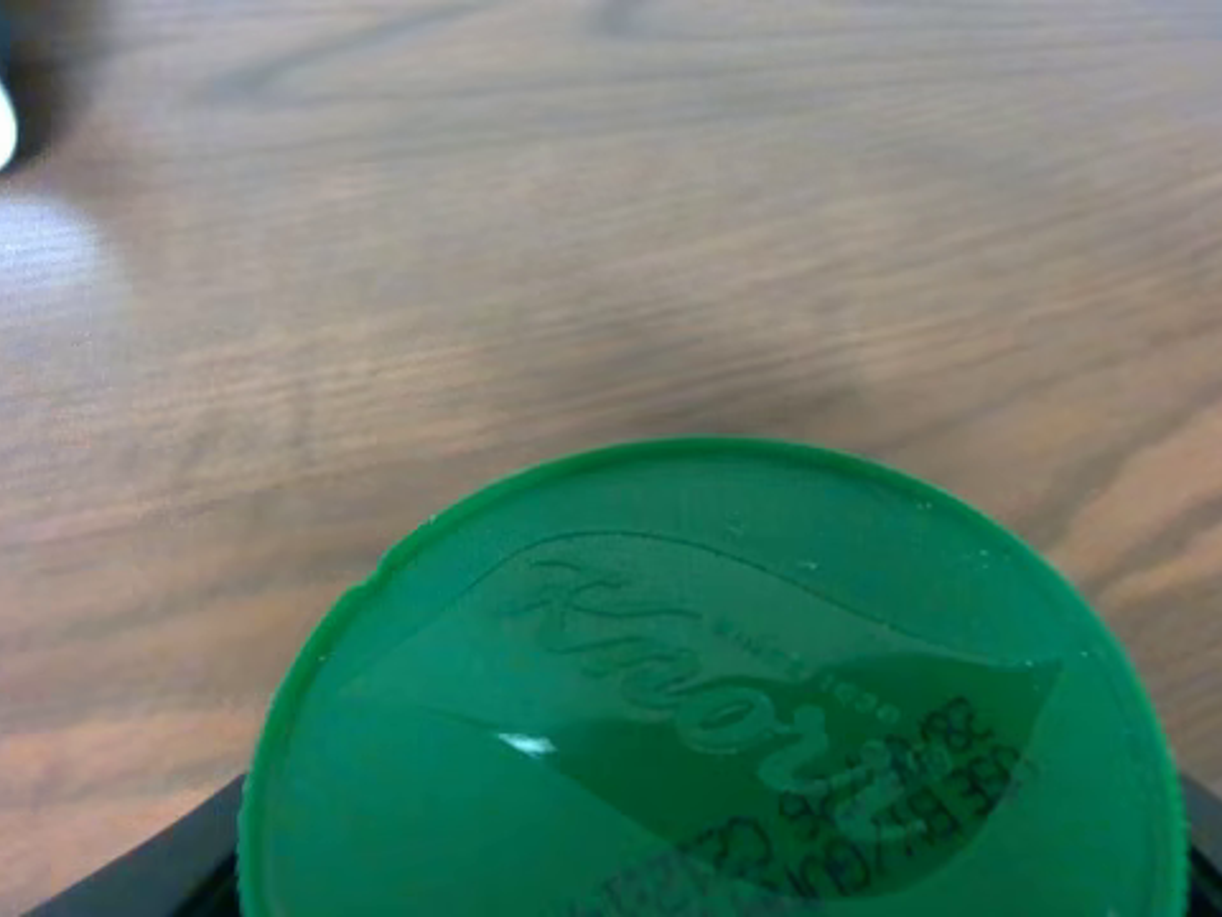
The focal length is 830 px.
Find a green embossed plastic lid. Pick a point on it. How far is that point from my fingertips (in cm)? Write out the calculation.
Where the fingertips would meet: pixel (693, 758), depth ≈ 9.5 cm
Green embossed plastic lid: pixel (711, 683), depth ≈ 6.3 cm
Ahead = object depth − fingertip depth = 6.3 − 9.5 = -3.2 cm
Right of the fingertips ≈ 0.1 cm
Down from the fingertips ≈ -1.7 cm
Straight-line distance = √(ahead² + right² + down²) = √((-3.2)² + 0.1² + (-1.7)²) = 3.6 cm
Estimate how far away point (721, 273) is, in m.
0.236
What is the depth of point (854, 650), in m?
0.065
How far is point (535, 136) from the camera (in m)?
0.270
